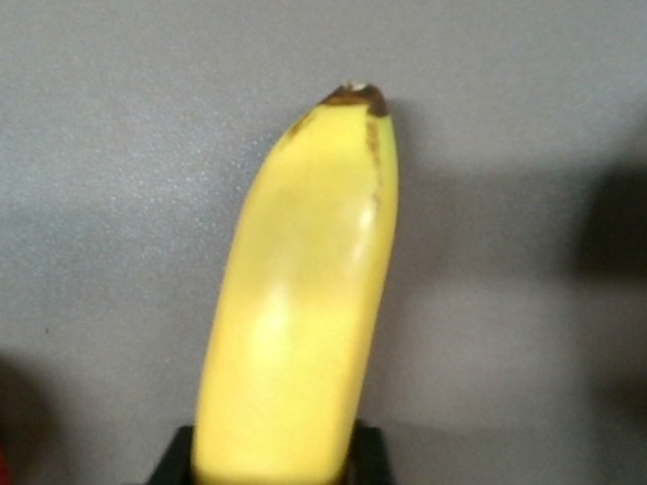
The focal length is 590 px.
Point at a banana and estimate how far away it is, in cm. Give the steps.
Pixel: (298, 305)
Endpoints: (210, 339), (365, 359)
Size in pixels = √((365 - 210)² + (359 - 339)²) = 156 px
Actual size ≈ 3.5 cm
Depth = focal length · actual size / size in pixels = 590 · 3.5 / 156 = 13.2 cm
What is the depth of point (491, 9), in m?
0.15
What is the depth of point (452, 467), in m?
0.16
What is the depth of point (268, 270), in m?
0.12
